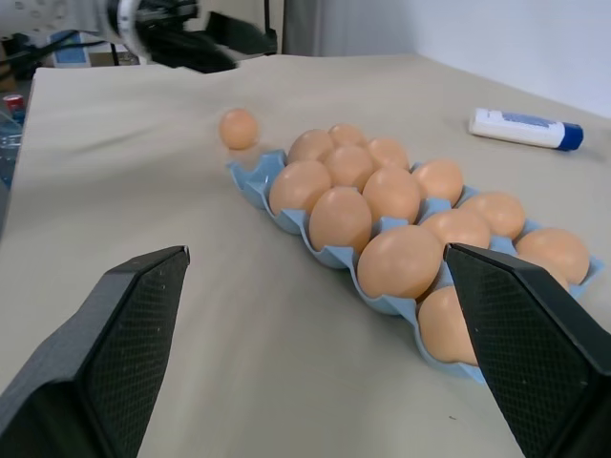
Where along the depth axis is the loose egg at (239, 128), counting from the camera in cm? 39 cm or so.
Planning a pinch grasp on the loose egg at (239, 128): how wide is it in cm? About 4 cm, judging by the image.
